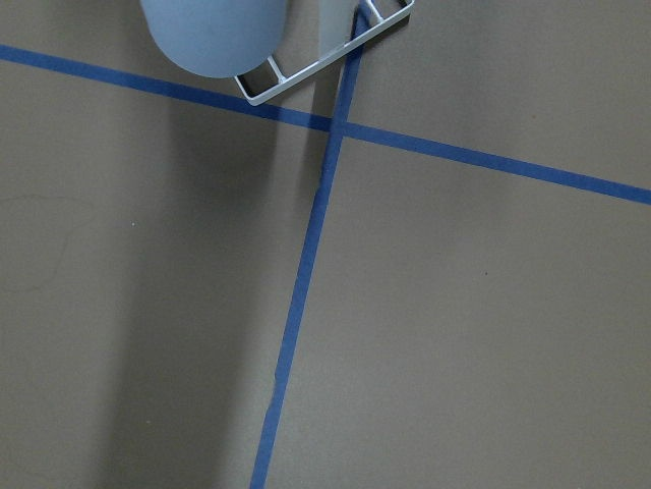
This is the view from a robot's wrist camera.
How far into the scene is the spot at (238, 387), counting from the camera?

34 centimetres.

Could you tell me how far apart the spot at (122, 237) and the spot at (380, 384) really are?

21 centimetres.

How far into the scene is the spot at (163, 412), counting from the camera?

34 centimetres.

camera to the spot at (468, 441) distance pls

34 centimetres.

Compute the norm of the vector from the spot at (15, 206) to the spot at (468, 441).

36 centimetres.

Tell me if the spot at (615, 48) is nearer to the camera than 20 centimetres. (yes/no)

No.

